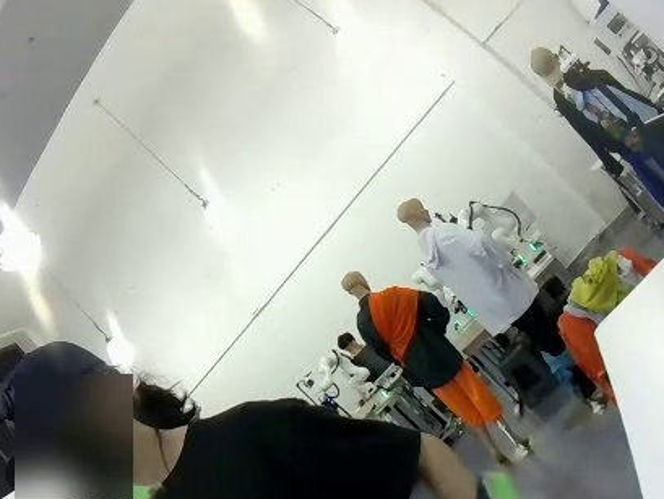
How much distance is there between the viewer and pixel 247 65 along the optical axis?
20.081 feet

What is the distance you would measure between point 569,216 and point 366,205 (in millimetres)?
2142

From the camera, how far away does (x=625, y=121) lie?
290.5 centimetres

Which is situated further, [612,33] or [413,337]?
[413,337]

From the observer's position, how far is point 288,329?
607.9 centimetres

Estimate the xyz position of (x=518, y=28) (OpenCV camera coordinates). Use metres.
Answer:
(2.109, -2.511, 6.068)

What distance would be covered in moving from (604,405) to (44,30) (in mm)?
3215

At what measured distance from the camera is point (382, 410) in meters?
4.407

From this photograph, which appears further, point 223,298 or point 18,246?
point 223,298

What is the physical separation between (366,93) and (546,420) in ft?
12.650

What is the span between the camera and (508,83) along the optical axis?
19.635 feet

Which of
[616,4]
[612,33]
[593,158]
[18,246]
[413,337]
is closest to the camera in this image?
[616,4]

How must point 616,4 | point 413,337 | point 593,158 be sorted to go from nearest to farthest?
point 616,4, point 413,337, point 593,158

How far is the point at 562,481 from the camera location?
8.904 feet

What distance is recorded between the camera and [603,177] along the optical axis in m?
5.846

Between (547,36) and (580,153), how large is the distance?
54.29 inches

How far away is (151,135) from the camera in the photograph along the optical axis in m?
6.228

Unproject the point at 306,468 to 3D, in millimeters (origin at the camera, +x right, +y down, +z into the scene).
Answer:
(-35, 310, 788)

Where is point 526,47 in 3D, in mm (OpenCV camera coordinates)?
(2179, -2274, 6050)

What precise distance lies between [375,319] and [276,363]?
2.804 metres

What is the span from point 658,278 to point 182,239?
5.465 metres

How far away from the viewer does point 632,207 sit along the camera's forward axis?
5637 millimetres
